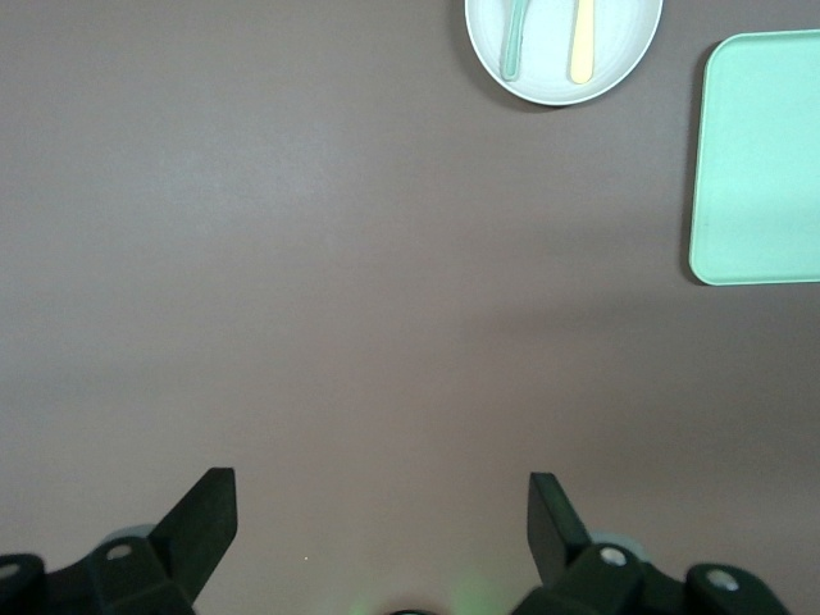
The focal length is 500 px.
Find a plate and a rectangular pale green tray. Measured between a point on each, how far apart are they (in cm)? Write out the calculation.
Plate: pixel (549, 67), depth ≈ 53.0 cm
Rectangular pale green tray: pixel (766, 154), depth ≈ 53.7 cm
Gap in the image plane ≈ 25.6 cm
Depth gap = 53.7 − 53.0 = 0.7 cm
Total distance = √(gap in the image plane² + depth gap²) = √(25.6² + 0.7²) = 25.6 cm
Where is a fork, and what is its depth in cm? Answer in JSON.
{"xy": [583, 40], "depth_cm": 52.0}
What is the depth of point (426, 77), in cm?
53.8
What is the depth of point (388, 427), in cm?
62.7
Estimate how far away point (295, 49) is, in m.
0.533
